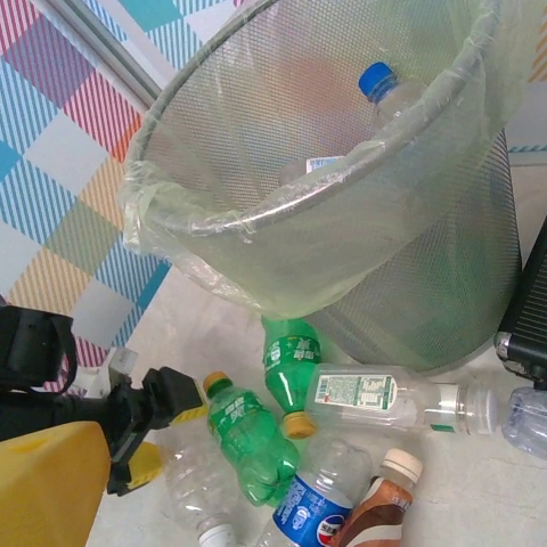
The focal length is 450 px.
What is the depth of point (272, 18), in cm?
37.7
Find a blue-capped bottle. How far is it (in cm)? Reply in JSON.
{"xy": [383, 86], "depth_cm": 39.0}
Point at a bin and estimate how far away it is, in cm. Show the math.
Position in the image: (417, 285)
Edges: (128, 153), (512, 188)
Apparent size = sqrt((512 - 128)**2 + (188 - 153)**2) = 386 px
True size ~ 27.8 cm
Distance from the camera = focal length * true size / apparent size = 450 * 27.8 / 386 = 32.4 cm
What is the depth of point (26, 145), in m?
0.605
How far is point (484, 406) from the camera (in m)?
0.351
